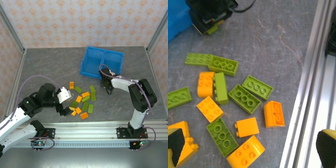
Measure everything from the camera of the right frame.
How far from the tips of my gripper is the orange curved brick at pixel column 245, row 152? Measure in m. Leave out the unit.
0.154
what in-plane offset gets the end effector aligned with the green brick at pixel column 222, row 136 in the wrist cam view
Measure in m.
left by 0.052 and down by 0.129
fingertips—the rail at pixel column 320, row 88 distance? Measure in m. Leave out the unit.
0.289
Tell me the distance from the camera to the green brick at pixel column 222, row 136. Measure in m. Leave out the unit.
0.259
